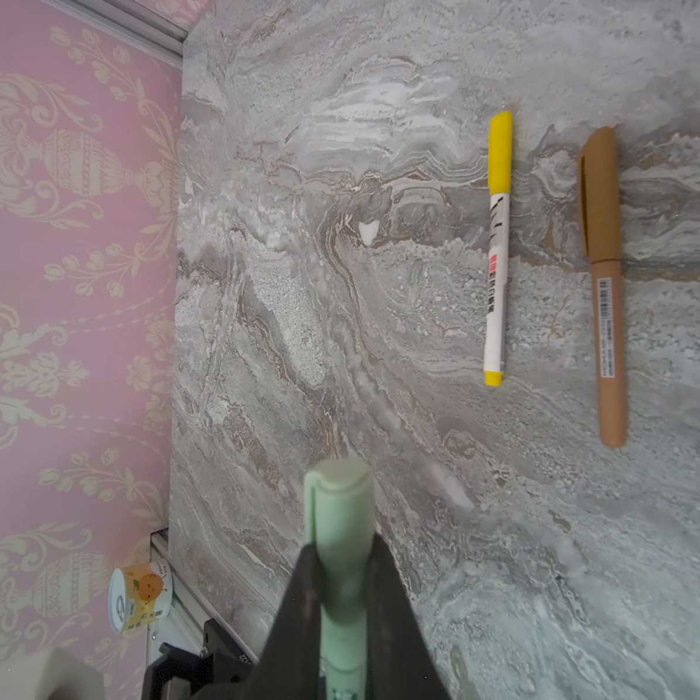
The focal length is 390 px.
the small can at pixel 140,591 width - 89 millimetres.
